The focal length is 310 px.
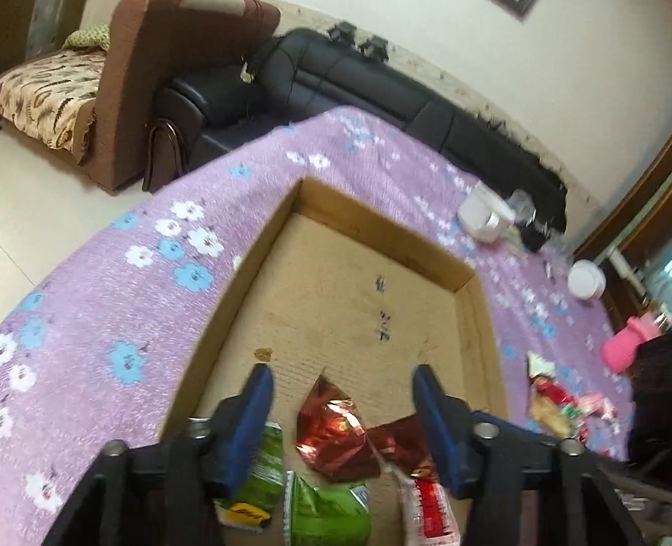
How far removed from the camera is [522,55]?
110.5 centimetres

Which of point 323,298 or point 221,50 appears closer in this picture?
point 323,298

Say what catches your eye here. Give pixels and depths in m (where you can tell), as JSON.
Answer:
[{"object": "dark red foil snack", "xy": [331, 430], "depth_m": 0.138}, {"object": "white jar", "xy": [585, 278], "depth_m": 0.522}, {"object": "black sofa", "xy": [346, 85], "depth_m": 1.262}, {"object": "pink-sleeved bottle", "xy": [628, 347]}, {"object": "shallow cardboard tray", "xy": [482, 311], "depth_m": 0.265}]

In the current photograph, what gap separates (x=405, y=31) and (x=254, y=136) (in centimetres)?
99.3

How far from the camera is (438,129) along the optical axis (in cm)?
129.5

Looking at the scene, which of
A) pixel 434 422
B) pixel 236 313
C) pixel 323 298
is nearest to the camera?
pixel 434 422

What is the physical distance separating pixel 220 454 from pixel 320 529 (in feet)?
0.236

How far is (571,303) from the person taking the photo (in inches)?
20.04

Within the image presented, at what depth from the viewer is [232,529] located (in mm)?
101

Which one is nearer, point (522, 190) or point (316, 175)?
point (316, 175)

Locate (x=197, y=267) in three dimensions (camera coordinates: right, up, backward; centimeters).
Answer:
(-9.1, 0.4, -18.9)

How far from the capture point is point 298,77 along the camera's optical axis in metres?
1.269

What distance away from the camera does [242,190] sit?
261mm

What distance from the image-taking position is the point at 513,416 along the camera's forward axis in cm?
23.4

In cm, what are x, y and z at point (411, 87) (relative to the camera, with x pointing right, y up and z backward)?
(35.3, 89.4, -126.1)

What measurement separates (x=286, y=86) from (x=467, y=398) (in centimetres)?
148.4

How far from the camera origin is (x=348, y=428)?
139mm
